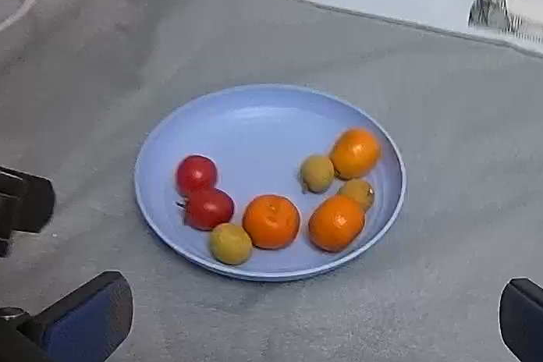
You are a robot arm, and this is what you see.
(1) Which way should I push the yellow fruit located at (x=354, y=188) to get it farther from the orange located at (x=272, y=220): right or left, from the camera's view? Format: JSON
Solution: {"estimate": "right"}
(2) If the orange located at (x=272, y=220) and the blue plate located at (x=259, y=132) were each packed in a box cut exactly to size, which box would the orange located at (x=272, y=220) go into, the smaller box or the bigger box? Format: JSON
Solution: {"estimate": "the smaller box"}
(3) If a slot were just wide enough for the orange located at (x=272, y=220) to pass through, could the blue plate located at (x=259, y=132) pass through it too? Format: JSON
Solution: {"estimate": "no"}
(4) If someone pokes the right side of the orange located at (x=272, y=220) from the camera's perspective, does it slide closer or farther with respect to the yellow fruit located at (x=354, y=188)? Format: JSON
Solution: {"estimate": "farther"}
